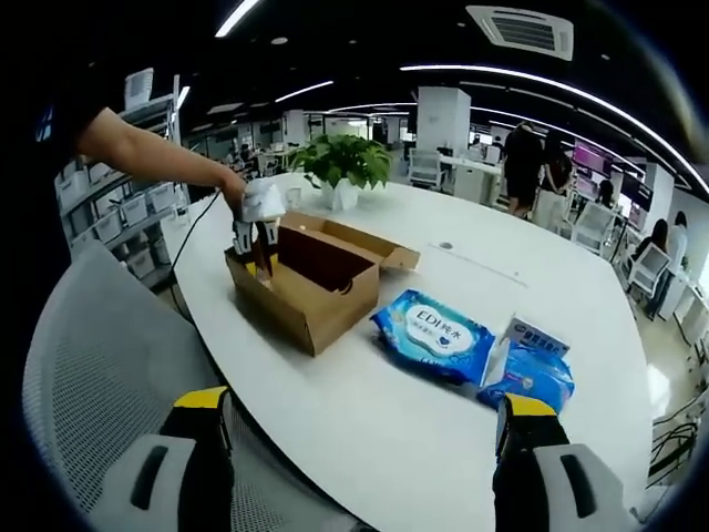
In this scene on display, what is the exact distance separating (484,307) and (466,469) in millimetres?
309

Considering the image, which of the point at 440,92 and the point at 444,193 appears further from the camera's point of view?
the point at 440,92

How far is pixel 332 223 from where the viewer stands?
24.45 inches

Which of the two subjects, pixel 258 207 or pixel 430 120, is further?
pixel 430 120

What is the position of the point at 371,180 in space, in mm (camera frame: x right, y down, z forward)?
(29, -394, 812)

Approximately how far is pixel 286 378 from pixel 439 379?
0.712ft

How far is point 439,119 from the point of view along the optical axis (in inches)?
167.95

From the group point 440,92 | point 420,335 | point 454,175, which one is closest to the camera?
point 420,335

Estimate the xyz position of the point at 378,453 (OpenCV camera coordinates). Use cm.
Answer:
(1.6, 19.4, 22.0)

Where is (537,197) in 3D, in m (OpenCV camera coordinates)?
(2.127, -1.077, 2.139)

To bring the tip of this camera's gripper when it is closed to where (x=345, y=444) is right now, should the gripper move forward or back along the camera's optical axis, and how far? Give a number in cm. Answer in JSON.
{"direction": "forward", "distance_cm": 10.2}

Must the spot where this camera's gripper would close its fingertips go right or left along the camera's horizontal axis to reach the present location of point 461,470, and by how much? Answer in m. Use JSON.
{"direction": "right", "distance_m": 0.102}

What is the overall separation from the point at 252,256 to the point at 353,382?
296mm

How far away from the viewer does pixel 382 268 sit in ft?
1.735

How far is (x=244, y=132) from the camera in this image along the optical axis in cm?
482.0

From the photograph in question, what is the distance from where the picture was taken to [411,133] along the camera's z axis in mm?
5045

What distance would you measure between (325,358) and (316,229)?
0.393 meters

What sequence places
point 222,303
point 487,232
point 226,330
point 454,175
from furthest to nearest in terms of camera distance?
point 454,175
point 487,232
point 222,303
point 226,330

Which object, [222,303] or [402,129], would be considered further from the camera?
[402,129]

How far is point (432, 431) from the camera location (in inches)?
9.40

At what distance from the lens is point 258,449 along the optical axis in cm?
22.1

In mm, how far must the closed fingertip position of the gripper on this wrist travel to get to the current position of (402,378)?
197

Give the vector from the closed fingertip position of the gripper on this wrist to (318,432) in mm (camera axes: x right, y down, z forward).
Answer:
(-66, 123, 113)

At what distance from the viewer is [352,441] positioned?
9.18 inches

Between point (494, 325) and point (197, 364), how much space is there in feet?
1.712

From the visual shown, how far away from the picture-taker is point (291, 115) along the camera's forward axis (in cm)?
516.4

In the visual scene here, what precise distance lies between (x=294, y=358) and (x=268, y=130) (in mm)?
7158
